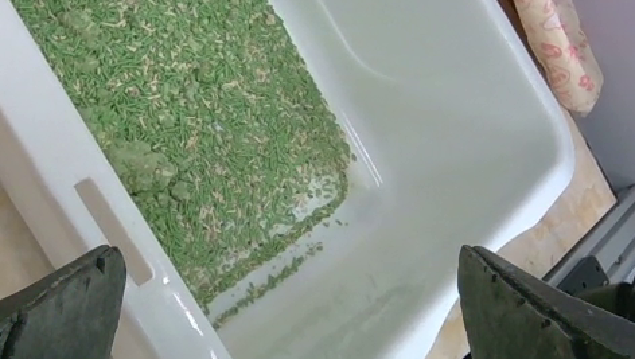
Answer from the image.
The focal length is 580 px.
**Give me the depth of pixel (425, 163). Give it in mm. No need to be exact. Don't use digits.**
four hundred forty-six millimetres

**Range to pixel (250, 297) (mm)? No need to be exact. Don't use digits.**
three hundred sixty-six millimetres

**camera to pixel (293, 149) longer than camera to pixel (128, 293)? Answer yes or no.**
yes

